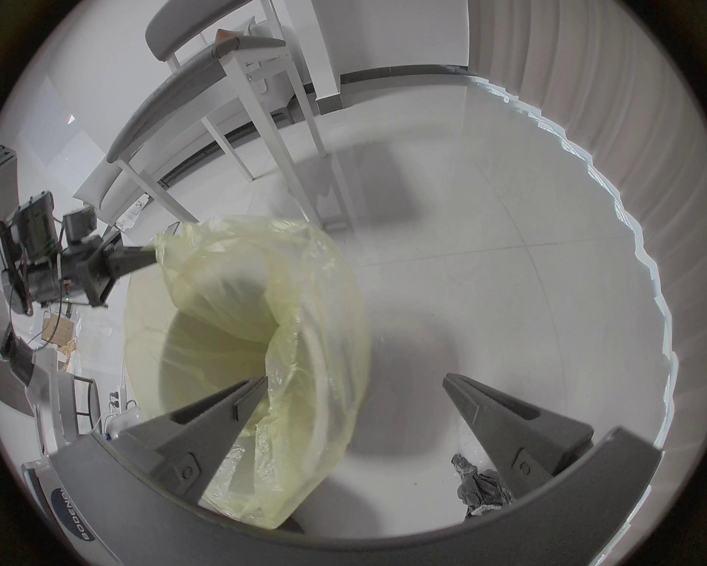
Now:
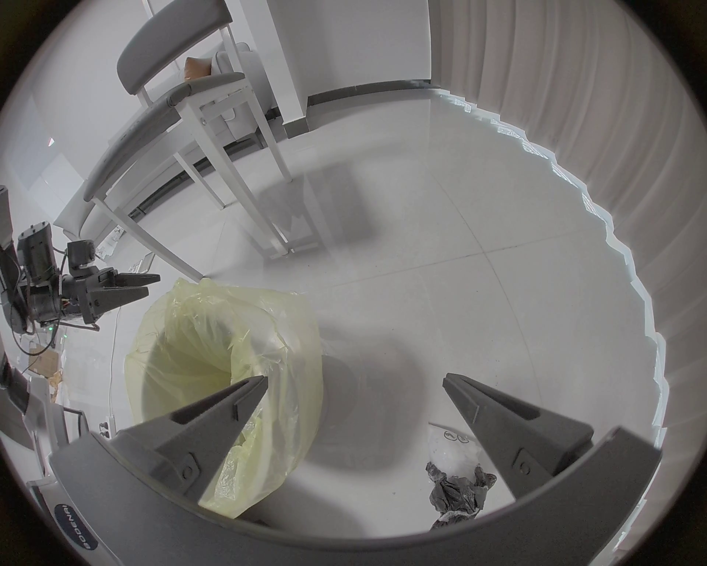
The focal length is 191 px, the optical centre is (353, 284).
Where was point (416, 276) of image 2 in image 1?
[457, 263]
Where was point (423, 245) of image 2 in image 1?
[465, 232]
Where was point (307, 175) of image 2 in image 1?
[338, 153]
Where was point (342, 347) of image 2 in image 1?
[377, 329]
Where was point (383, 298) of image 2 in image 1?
[422, 282]
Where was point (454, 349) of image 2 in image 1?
[491, 341]
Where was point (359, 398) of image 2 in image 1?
[391, 384]
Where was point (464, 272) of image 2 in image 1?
[505, 264]
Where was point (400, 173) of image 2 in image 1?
[440, 157]
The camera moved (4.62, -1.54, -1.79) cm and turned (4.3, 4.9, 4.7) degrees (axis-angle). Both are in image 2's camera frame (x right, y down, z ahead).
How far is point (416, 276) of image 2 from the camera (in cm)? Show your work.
Same point in image 1: (457, 263)
Lens distortion: too large to triangulate
Depth by eye ≈ 41.8 cm
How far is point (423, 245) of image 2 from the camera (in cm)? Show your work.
Same point in image 1: (465, 232)
Lens distortion: too large to triangulate
Depth by eye ≈ 45.1 cm
